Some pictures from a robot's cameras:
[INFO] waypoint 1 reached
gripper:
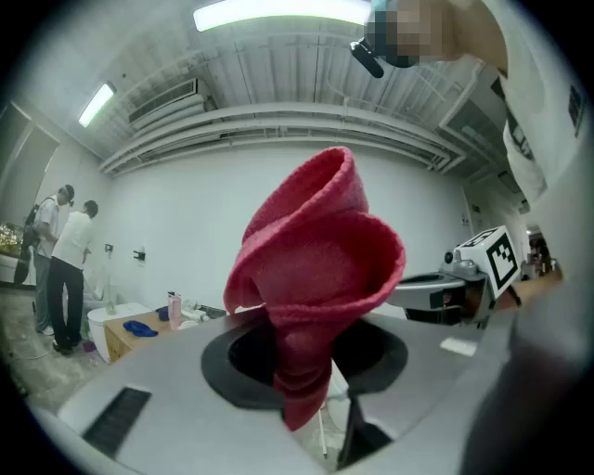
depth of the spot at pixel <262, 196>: 1.38 m
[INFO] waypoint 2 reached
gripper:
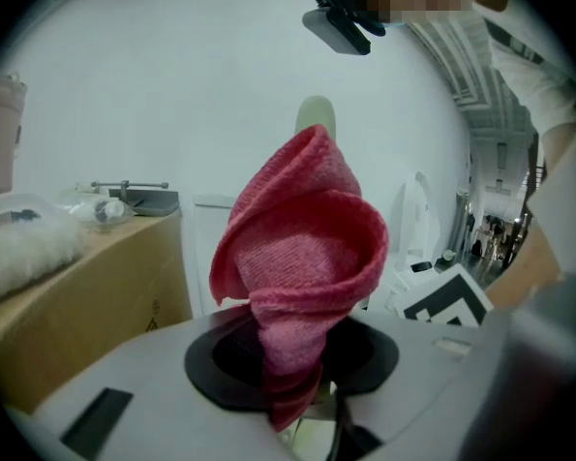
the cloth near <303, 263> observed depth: 0.07 m
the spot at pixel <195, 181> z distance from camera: 0.41 m
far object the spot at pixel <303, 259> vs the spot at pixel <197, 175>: the spot at pixel <197, 175>
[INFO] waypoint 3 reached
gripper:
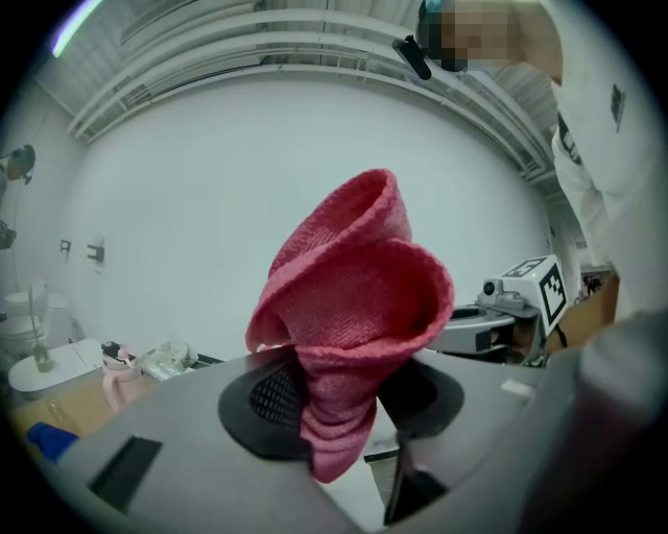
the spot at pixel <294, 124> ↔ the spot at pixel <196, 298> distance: 1.04 m
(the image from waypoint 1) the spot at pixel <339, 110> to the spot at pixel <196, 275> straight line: 2.13 m
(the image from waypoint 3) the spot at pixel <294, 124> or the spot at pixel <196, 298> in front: the spot at pixel <196, 298>
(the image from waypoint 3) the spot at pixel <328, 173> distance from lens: 0.70 m
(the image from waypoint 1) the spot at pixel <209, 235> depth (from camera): 1.30 m
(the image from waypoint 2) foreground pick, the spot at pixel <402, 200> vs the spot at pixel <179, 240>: the spot at pixel <179, 240>
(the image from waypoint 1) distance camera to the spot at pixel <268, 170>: 1.45 m
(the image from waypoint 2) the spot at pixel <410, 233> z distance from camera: 0.62 m
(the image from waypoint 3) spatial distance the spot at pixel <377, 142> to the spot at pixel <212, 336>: 1.32 m
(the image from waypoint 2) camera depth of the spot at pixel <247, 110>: 0.41 m
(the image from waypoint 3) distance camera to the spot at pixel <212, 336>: 0.57 m
